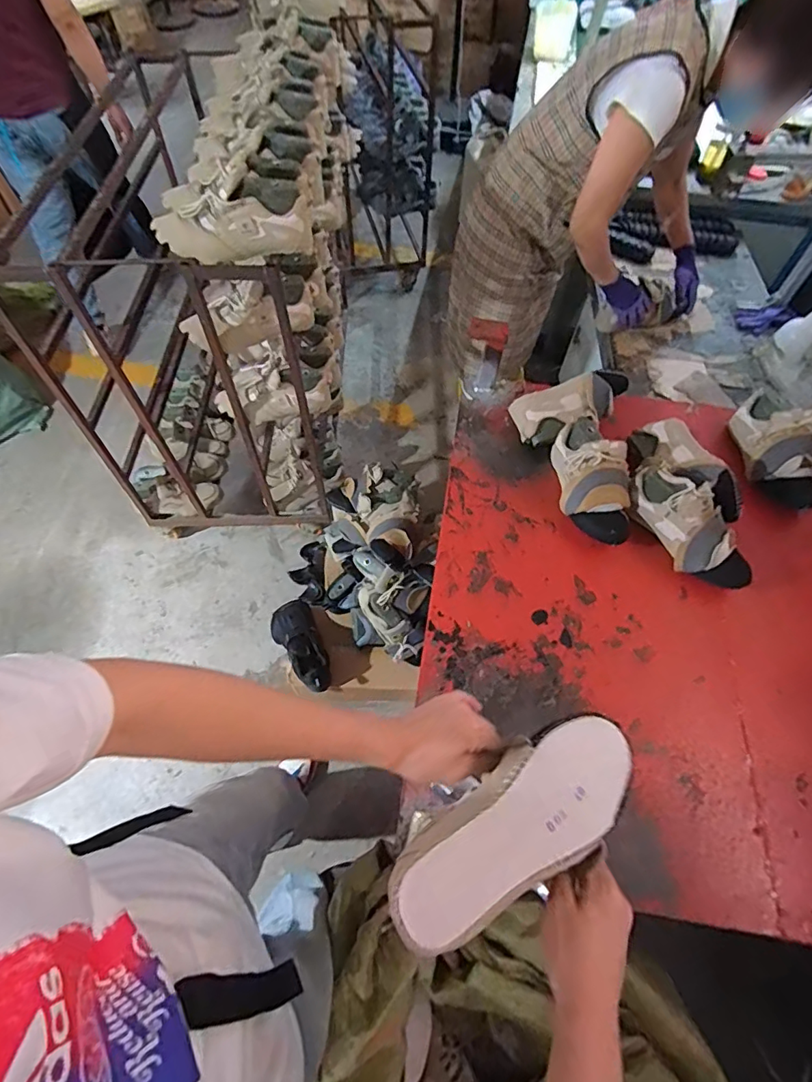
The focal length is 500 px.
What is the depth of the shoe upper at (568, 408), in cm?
108.3
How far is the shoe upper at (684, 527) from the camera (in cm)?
90.4
